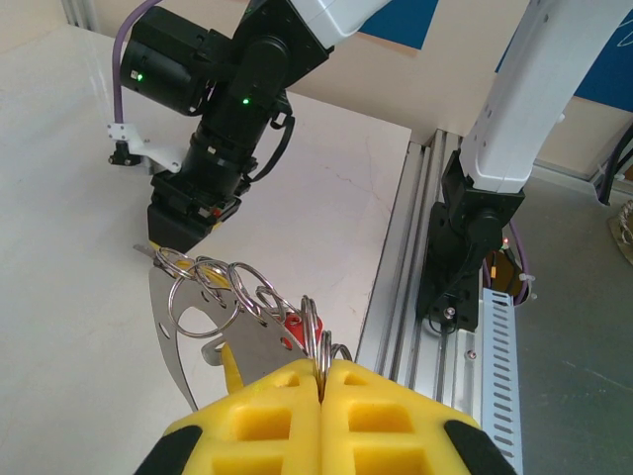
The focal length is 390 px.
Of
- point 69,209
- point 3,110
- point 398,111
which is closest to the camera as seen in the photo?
point 69,209

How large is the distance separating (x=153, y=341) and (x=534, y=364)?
0.41 m

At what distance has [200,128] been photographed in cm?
33.4

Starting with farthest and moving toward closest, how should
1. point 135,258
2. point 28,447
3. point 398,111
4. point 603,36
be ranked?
point 398,111
point 135,258
point 28,447
point 603,36

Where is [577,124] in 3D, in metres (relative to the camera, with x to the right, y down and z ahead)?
(0.431, -0.187, 0.637)

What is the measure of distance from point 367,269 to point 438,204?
17.0 cm

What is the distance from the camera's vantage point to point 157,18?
11.40 inches

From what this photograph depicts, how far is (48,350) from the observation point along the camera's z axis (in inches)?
14.09

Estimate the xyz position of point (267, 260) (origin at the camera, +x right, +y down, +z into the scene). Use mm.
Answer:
(-59, 28, 465)

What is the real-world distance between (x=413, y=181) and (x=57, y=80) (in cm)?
60.3

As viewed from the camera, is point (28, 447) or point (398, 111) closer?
point (28, 447)

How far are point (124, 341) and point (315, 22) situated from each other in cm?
32.9

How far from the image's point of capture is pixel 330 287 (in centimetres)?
45.4

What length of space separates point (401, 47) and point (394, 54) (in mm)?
16

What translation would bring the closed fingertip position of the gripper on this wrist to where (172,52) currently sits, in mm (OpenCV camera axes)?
(-110, -174, 197)

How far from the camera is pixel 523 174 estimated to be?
0.37 m

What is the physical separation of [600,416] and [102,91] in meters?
0.81

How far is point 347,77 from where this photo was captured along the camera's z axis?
0.70 m

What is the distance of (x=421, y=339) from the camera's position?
0.43 metres

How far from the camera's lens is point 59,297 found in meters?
0.39

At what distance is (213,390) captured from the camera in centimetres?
35.9

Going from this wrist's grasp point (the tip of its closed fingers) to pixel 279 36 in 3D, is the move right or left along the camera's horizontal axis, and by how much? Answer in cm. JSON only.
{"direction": "left", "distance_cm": 2.9}

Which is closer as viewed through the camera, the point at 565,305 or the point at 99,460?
the point at 99,460

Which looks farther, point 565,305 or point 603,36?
point 565,305

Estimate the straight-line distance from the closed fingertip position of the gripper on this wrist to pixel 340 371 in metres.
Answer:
0.01

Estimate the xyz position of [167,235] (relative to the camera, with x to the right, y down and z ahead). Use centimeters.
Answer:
(-14.4, -0.2, 37.5)

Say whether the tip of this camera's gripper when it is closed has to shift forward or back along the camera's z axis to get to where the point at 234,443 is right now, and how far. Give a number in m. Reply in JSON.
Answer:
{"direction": "back", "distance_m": 0.034}
